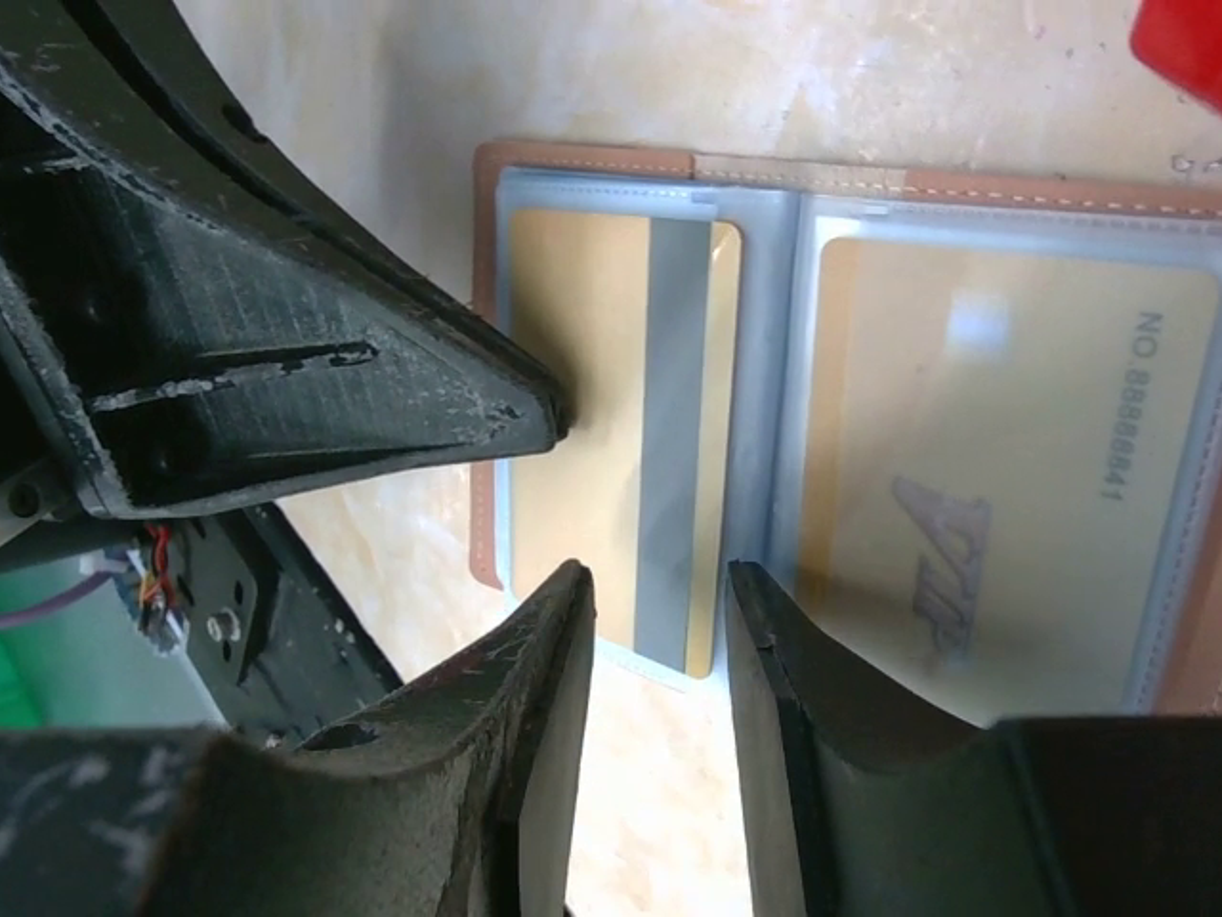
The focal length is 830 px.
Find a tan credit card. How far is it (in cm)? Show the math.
Location: (1007, 362)
Edge pixels: (805, 469), (1170, 502)
Apparent span = √((1170 − 805)² + (502 − 469)²) = 366 px
Actual span ≈ 5.6 cm
Distance from the camera = focal length × actual span / apparent span = 830 × 5.6 / 366 = 12.7 cm
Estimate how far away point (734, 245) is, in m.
0.142
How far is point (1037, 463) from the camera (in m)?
0.123
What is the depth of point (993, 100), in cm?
11.6
